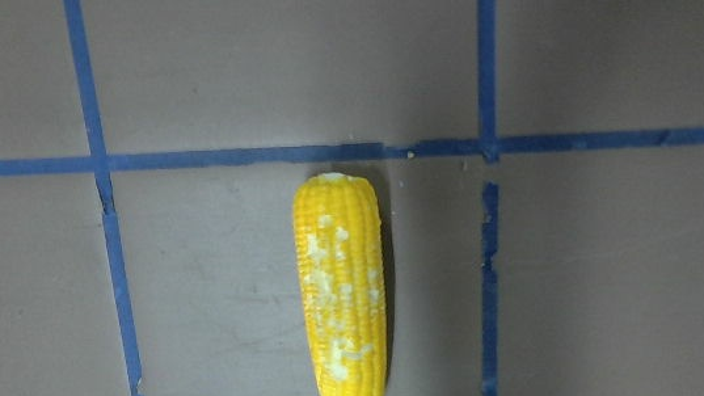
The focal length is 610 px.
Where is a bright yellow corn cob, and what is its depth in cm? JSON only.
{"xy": [336, 206], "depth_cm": 33.0}
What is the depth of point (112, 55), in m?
0.358
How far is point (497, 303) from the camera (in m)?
0.390
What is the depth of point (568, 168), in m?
0.364
